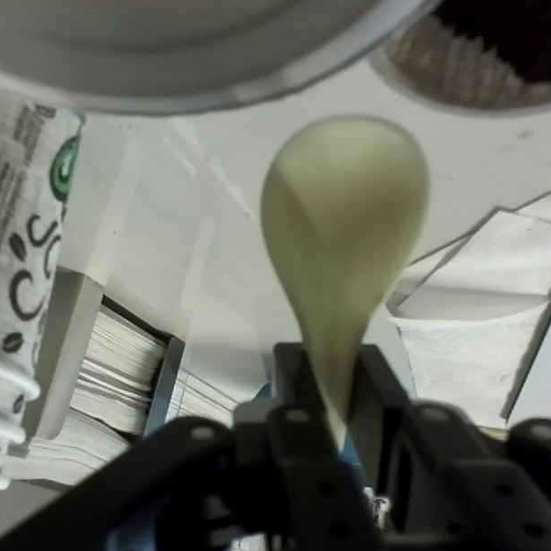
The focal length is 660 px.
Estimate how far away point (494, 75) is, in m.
0.126
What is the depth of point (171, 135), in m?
0.252
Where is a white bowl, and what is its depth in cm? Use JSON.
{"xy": [164, 64], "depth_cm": 13.5}
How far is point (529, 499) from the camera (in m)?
0.096
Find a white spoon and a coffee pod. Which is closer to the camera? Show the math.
White spoon: at (344, 197), depth ≈ 15.3 cm
Coffee pod: at (489, 64), depth ≈ 12.5 cm
Comparison: 12.5 < 15.3
Closer: coffee pod
